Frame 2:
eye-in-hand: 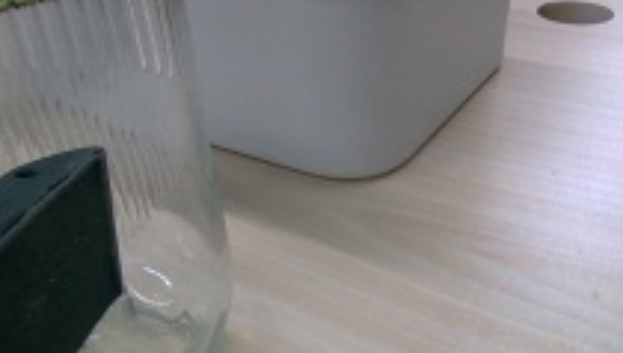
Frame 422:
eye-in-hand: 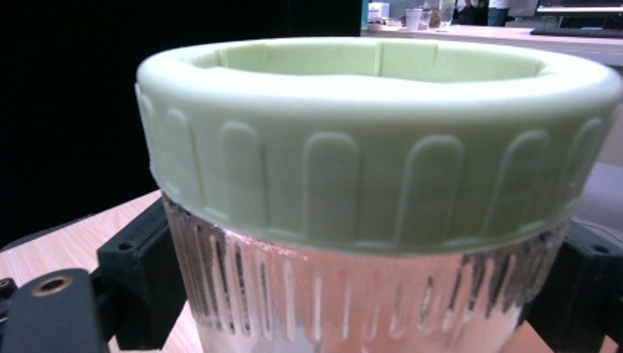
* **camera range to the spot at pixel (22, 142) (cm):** 71.6
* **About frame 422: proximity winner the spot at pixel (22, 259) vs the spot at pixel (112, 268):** spot at pixel (112, 268)
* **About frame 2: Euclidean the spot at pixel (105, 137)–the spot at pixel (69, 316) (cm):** 4.8
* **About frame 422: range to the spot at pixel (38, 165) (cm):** 74.8
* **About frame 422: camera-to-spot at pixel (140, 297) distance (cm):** 6.6
